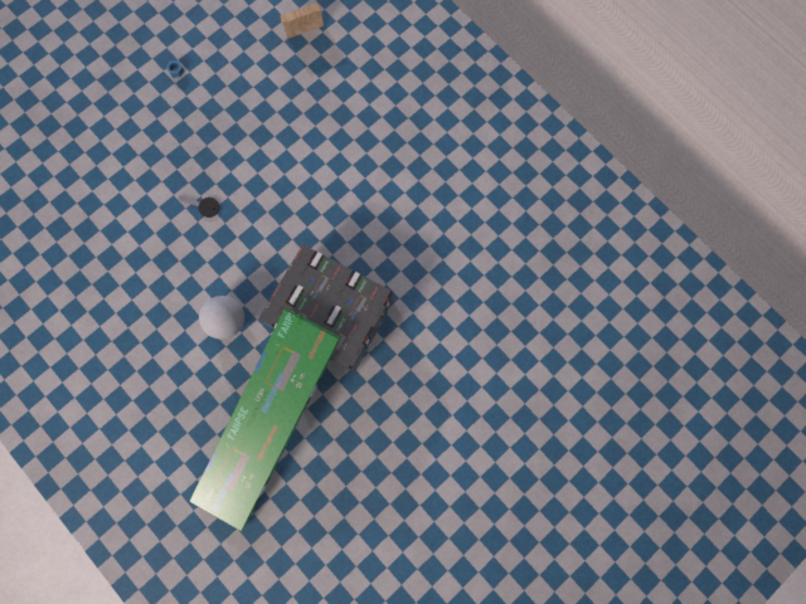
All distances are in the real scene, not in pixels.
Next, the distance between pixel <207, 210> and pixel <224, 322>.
17 cm
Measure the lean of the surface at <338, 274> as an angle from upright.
90 degrees
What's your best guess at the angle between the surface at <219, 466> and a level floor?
15 degrees
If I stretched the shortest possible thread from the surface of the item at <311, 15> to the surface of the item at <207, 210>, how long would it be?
25 cm
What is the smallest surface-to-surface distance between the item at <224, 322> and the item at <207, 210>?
12 cm
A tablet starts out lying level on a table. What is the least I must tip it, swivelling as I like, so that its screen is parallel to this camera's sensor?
11 degrees
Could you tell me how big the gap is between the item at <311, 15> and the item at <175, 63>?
15 cm
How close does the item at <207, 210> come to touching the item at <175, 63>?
17 cm
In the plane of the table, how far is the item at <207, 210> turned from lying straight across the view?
3 degrees
